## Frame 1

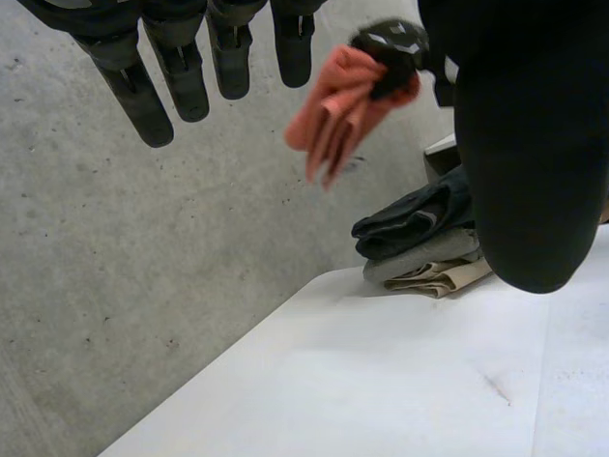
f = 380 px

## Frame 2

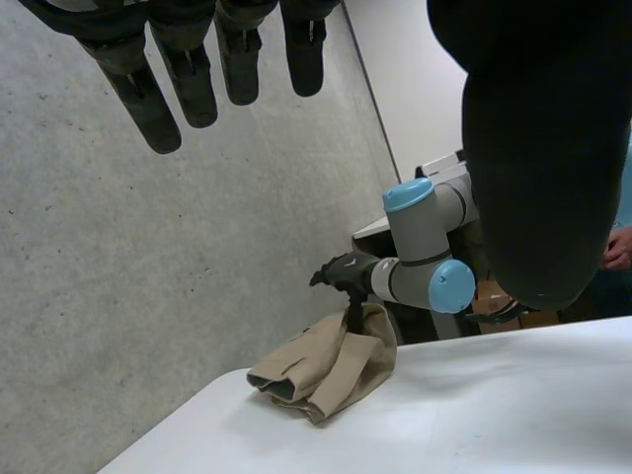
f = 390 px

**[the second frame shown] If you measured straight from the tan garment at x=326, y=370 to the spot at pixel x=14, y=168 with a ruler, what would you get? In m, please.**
0.610

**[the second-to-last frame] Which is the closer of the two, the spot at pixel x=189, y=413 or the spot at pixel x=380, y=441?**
spot at pixel x=380, y=441

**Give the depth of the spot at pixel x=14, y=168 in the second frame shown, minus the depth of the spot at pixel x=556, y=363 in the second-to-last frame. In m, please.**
0.279

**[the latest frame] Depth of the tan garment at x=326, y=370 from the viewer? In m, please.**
0.579

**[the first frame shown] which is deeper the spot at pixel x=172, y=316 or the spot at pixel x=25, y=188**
spot at pixel x=172, y=316

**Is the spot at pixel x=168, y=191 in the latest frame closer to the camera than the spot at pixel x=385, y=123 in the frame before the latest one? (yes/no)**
Yes

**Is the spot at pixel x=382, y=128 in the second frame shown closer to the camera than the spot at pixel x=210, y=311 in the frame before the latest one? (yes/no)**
No

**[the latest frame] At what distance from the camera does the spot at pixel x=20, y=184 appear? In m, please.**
0.641

